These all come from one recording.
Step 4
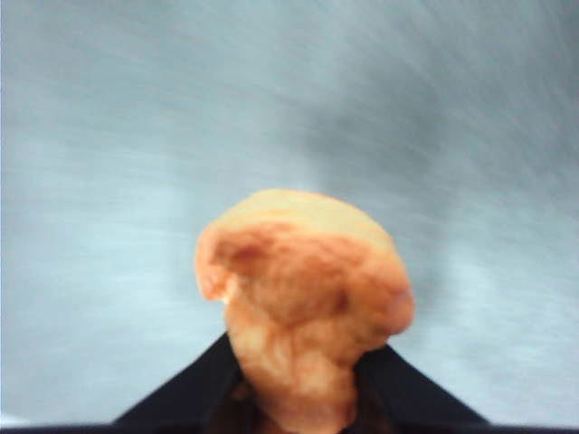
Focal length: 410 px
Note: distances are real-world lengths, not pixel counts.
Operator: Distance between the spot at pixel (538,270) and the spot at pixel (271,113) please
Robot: roughly 12.2 cm
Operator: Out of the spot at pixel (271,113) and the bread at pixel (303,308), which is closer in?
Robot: the bread at pixel (303,308)
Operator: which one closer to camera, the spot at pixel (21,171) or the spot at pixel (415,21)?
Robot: I'd say the spot at pixel (415,21).
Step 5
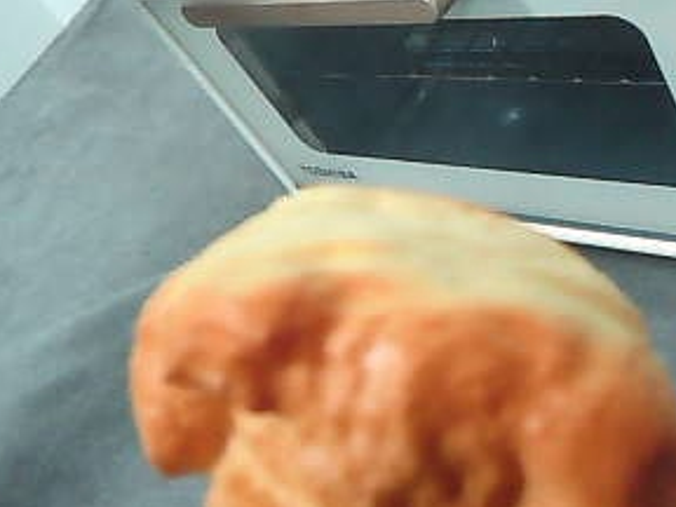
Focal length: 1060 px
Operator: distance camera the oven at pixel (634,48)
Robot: Roughly 36.7 cm from the viewpoint.
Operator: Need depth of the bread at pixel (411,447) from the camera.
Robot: Somewhere near 7.9 cm.
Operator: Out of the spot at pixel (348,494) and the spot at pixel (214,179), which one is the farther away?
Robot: The spot at pixel (214,179) is the more distant one.
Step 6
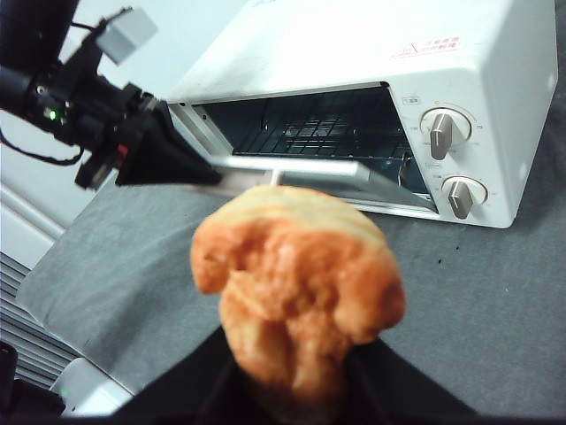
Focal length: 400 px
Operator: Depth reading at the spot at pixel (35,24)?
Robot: 31.8 cm.
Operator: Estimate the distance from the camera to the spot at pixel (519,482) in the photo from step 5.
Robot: That's 8.1 cm.
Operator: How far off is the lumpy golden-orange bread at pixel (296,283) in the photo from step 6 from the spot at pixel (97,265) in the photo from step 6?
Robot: About 70.9 cm apart.
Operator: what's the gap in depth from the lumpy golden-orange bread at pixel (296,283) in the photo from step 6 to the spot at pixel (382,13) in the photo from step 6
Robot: 26.8 cm, approximately.
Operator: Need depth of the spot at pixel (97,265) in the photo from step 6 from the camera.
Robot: Around 69.9 cm.
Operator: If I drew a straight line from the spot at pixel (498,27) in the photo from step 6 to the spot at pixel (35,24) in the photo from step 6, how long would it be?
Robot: The distance is about 34.8 cm.
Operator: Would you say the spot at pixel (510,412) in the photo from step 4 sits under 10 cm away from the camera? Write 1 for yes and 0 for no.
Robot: 0
